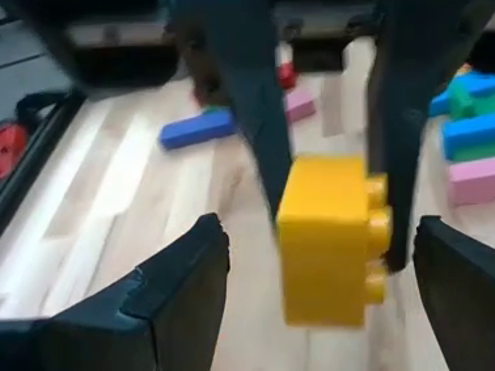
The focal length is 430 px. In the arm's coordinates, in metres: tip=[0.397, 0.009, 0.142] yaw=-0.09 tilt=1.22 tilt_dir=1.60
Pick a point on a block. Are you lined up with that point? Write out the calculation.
Block: at (334, 239)
Spot straight below the gripper: (323, 234)
Offset right in the image ≈ 0.005 m
Offset up in the image ≈ -0.014 m
Image right, in the arm's axes = (cos(yaw), sin(yaw)) = (cos(-0.09), sin(-0.09)) = (0.996, -0.090)
Image up, in the arm's axes = (-sin(yaw), cos(yaw)) = (0.090, 0.996)
Move = offset right · image right + offset up · image up = 0.005 · (0.996, -0.090) + (-0.014) · (0.090, 0.996) = (0.004, -0.014) m
New position = tip + move = (0.397, 0.009) + (0.004, -0.014) = (0.401, -0.005) m
Length of the move = √(0.004² + (-0.014)²) = 0.015 m
Lined up (within 0.02 m)? 0.015 < 0.02, so yes
